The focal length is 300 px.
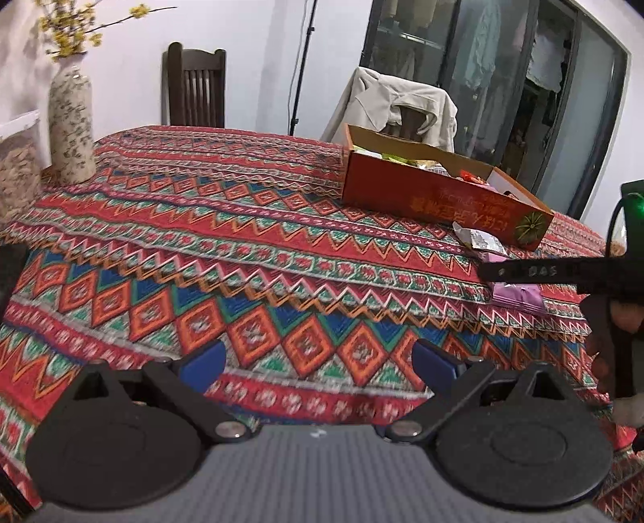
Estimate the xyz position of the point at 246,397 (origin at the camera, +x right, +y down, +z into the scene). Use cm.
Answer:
(-3.9, 6.9, 14.7)

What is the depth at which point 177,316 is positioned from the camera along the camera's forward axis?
0.18 m

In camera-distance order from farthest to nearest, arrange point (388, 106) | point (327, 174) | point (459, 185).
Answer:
point (388, 106)
point (327, 174)
point (459, 185)

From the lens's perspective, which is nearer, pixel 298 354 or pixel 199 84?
pixel 298 354

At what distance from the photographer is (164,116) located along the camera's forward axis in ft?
2.27

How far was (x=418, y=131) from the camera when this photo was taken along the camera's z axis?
3.848ft

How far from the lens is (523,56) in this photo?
1.37m

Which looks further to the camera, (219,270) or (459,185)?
(459,185)

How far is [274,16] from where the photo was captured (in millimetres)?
1344

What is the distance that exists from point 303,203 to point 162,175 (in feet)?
0.67

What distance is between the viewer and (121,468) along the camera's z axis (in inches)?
1.48

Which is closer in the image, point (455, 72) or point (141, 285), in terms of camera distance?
point (141, 285)

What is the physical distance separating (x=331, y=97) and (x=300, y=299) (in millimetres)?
1789

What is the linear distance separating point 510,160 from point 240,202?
12.997 feet

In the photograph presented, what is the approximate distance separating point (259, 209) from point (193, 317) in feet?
0.55

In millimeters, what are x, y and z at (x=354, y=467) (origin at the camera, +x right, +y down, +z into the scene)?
(6, 37, 47)

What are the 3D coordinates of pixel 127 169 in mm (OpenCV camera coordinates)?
(-283, -145, 359)

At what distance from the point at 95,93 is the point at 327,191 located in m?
0.53

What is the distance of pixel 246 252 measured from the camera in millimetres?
251

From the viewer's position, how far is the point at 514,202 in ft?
1.11

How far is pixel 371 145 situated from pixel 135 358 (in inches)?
20.08

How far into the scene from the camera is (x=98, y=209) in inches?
10.38

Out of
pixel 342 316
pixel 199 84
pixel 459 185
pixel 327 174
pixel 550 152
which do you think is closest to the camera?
pixel 342 316
